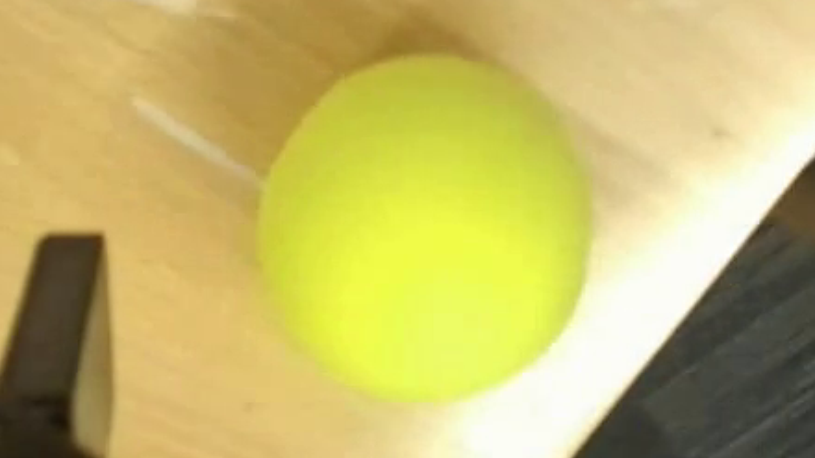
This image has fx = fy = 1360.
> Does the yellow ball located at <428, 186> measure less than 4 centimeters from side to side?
no
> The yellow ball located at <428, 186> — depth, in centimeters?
21.8 centimeters
